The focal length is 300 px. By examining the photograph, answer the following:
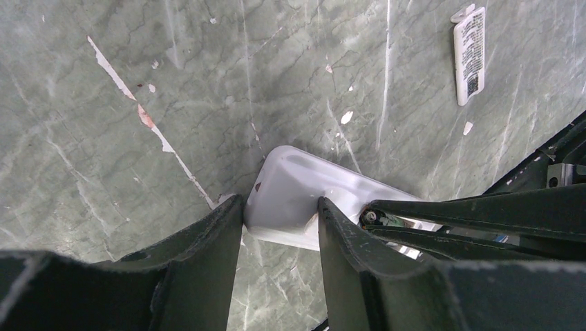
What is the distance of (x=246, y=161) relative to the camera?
146 millimetres

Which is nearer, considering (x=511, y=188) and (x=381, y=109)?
(x=381, y=109)

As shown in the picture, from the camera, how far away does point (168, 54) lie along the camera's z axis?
0.116m

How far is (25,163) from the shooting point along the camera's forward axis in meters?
0.108

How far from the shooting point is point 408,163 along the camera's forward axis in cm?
19.6

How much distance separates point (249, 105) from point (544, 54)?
22.8cm

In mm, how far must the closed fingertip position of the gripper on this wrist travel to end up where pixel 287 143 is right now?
30

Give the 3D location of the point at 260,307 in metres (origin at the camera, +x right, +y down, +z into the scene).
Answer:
(-0.020, 0.088, 0.186)

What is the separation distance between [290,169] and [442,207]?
70 mm

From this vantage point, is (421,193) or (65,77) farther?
(421,193)

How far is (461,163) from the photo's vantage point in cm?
22.2

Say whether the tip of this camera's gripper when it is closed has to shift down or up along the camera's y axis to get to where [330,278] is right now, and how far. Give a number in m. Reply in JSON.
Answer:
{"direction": "down", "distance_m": 0.021}

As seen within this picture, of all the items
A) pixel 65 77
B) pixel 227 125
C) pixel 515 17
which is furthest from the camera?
pixel 515 17

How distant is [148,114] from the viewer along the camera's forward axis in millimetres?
121

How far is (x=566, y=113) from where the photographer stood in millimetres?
263

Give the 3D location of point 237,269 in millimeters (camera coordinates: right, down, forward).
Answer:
(-31, 58, 168)

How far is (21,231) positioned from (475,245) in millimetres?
179

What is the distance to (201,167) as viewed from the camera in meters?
0.138

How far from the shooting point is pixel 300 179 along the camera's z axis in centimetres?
14.3

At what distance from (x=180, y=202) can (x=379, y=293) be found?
0.368 ft

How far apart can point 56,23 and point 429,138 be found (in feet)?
0.650

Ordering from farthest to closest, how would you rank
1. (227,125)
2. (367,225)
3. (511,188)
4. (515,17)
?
(511,188)
(515,17)
(367,225)
(227,125)

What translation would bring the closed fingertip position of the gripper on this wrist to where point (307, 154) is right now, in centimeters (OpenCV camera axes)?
(1.4, -2.4, -0.2)

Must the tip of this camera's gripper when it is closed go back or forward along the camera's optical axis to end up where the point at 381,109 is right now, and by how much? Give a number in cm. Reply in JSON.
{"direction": "forward", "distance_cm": 2.1}

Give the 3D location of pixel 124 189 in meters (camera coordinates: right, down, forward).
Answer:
(-0.071, 0.009, 0.126)

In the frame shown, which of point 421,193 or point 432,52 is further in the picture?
point 421,193

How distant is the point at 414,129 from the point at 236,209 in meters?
0.124
